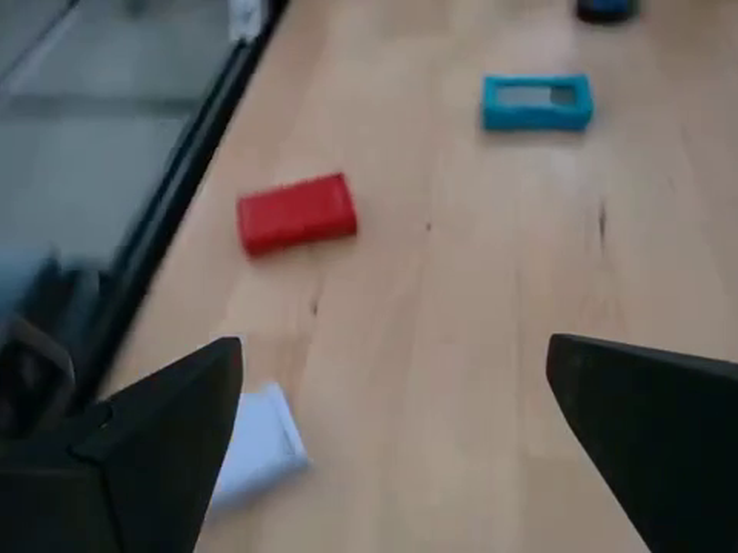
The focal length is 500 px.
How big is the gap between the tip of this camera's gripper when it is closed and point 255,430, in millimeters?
109

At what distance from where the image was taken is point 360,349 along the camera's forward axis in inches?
9.09

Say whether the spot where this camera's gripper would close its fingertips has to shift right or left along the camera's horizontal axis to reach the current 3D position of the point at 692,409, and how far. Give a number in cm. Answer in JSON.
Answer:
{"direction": "right", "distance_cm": 3.7}

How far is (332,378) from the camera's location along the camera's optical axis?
224 mm

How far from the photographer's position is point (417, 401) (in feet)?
0.703

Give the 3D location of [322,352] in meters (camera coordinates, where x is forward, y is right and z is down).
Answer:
(0.232, -0.022, 0.035)

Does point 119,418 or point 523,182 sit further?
point 523,182

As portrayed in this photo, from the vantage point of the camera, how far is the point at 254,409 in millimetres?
201

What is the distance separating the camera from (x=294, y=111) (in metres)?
0.341

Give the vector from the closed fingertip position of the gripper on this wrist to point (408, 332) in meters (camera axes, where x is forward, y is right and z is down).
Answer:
(0.124, 0.011, 0.008)

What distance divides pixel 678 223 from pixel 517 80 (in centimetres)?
12.6

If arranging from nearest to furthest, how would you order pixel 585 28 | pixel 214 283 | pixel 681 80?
1. pixel 214 283
2. pixel 681 80
3. pixel 585 28

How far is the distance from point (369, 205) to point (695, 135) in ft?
0.625

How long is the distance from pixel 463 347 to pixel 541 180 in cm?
11.5

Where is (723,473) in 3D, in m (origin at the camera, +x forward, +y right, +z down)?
(0.065, 0.045, 0.025)

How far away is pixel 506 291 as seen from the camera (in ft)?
0.794

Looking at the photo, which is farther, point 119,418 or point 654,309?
point 654,309

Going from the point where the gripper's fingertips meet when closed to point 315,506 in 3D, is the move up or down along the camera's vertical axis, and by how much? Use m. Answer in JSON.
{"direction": "down", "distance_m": 0.071}

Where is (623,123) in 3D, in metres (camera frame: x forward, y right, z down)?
(0.301, 0.151, -0.091)

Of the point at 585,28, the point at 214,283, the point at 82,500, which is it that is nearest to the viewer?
the point at 82,500

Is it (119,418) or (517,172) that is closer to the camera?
(119,418)

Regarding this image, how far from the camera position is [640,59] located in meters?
0.336

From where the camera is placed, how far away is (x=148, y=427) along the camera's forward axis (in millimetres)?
69

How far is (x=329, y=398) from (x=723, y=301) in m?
0.181

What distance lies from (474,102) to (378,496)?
248 mm

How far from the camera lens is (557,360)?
4.21 inches

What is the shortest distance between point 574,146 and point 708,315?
12.0 cm
